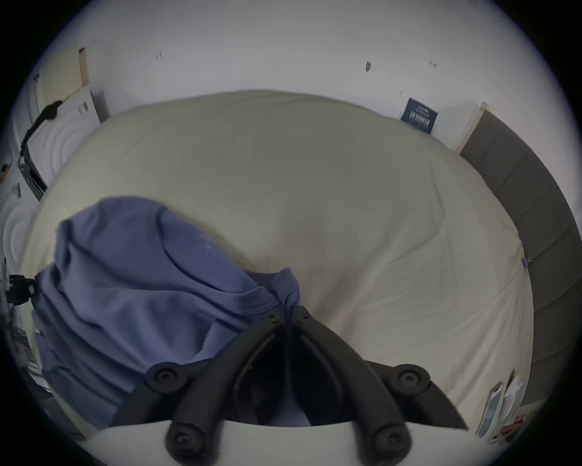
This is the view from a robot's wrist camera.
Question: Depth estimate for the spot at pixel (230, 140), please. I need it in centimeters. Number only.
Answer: 26.6

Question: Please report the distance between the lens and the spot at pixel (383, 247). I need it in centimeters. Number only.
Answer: 18.7

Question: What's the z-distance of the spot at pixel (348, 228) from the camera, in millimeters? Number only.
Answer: 195

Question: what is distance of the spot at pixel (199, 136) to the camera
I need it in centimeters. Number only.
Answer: 27.4

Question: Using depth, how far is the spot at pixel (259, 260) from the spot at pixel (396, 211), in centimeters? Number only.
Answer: 20.0

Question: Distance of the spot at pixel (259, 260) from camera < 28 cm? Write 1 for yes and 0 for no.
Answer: 1

